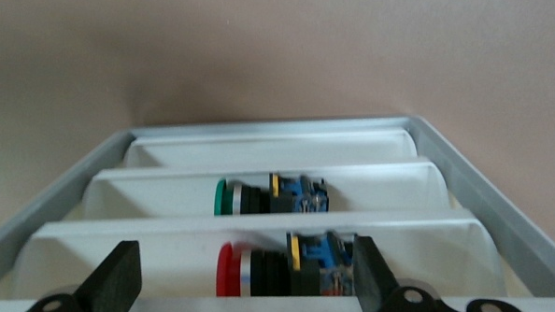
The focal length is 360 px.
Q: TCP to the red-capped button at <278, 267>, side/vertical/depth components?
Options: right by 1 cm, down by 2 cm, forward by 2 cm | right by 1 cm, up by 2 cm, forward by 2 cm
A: right by 1 cm, down by 2 cm, forward by 2 cm
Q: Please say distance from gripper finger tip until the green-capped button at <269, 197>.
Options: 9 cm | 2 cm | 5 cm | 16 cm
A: 9 cm
